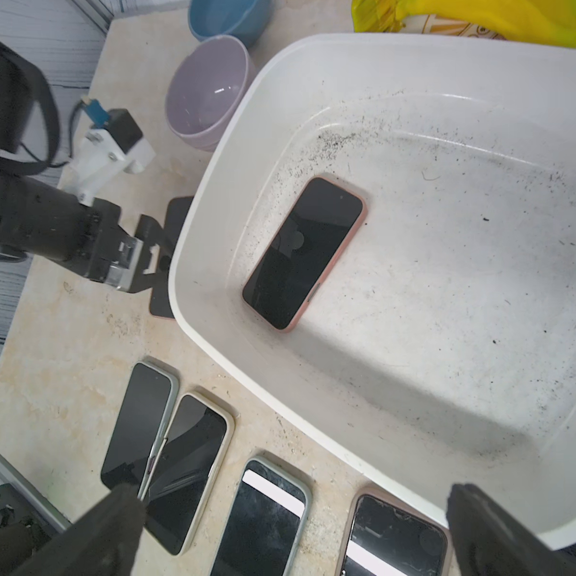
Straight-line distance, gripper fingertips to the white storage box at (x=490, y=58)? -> Approximately 27.9 centimeters.
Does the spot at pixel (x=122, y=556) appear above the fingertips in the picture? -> No.
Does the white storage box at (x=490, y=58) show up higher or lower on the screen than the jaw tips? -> Higher.
